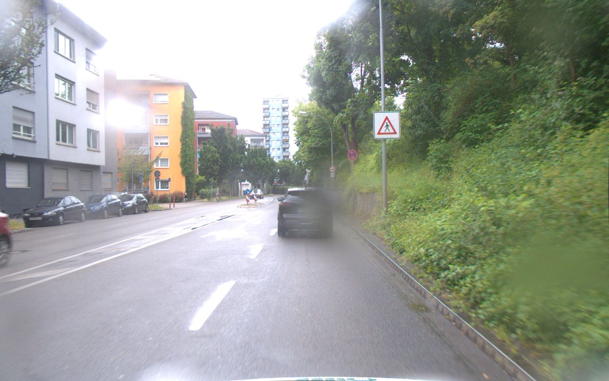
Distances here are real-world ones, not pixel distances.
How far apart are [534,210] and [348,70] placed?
1415cm

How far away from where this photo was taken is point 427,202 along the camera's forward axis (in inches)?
482

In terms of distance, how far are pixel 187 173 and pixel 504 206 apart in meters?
65.4

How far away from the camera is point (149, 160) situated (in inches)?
2754

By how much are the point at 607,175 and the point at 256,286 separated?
520 centimetres

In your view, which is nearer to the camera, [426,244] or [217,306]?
[217,306]

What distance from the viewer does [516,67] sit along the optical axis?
14.4 metres

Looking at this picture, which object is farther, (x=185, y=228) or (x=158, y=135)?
(x=158, y=135)

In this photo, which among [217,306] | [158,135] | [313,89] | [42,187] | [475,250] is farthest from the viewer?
[158,135]

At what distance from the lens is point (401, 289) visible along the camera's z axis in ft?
26.6

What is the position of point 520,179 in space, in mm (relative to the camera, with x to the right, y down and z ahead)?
(3521, -122, 8521)

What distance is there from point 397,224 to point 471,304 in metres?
7.16

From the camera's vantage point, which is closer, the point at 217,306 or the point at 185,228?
the point at 217,306

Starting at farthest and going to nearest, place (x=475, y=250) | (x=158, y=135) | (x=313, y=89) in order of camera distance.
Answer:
(x=158, y=135), (x=313, y=89), (x=475, y=250)

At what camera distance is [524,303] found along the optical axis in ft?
15.6

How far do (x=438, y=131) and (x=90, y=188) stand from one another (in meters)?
30.5

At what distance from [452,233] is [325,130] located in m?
55.7

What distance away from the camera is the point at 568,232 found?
18.3 feet

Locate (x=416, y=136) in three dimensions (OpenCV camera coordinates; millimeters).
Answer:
(4141, -1896, 19851)

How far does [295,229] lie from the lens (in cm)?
1596

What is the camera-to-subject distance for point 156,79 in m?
69.0

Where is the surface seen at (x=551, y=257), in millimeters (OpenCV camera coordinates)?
(2323, 644, 4925)

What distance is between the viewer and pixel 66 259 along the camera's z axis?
1176 centimetres
